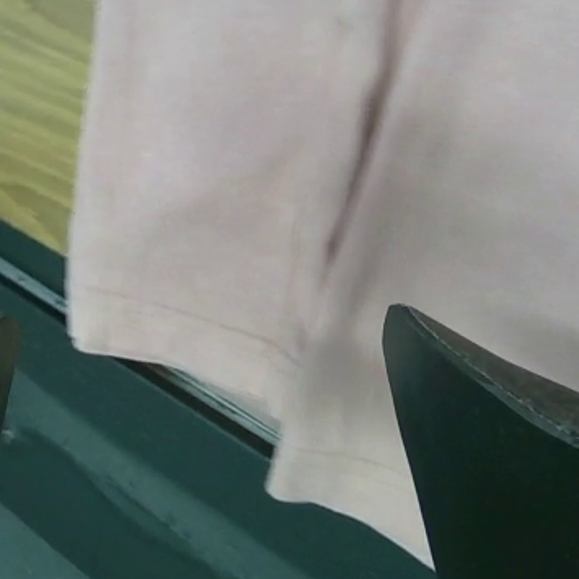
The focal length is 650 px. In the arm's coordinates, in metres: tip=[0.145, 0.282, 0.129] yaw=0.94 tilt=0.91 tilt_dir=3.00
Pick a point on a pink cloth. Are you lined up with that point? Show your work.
Pink cloth: pixel (429, 79)
Where the gripper would land, going straight down: (355, 267)
Offset right in the picture ≈ 0.027 m
Offset up in the picture ≈ 0.066 m
Picture right, in the arm's axes = (cos(yaw), sin(yaw)) = (cos(0.94), sin(0.94)) = (0.590, 0.808)
Picture up, in the arm's axes = (-sin(yaw), cos(yaw)) = (-0.808, 0.590)
Move = offset right × picture right + offset up × picture up = 0.027 × (0.590, 0.808) + 0.066 × (-0.808, 0.590) = (-0.037, 0.061) m
New position = tip + move = (0.145, 0.282) + (-0.037, 0.061) = (0.108, 0.343) m
Length of the move = √((-0.037)² + 0.061²) = 0.071 m
Lined up (within 0.02 m)? 0.071 ≥ 0.02, so no
